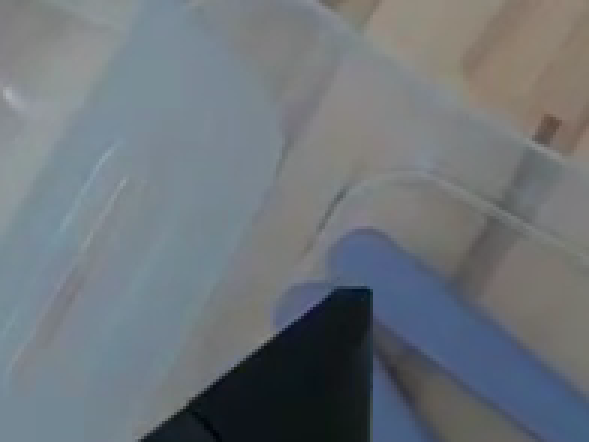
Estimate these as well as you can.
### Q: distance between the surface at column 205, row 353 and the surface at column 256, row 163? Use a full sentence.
From the surface at column 205, row 353 to the surface at column 256, row 163 it is 5.3 centimetres.

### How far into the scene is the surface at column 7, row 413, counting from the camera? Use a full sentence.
The camera sees the surface at column 7, row 413 at a depth of 28.2 centimetres.

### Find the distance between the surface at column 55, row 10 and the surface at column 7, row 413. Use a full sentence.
The surface at column 7, row 413 lies at a distance from the surface at column 55, row 10 of about 12.5 centimetres.

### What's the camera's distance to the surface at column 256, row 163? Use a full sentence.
In this image, the depth of the surface at column 256, row 163 is roughly 27.1 centimetres.

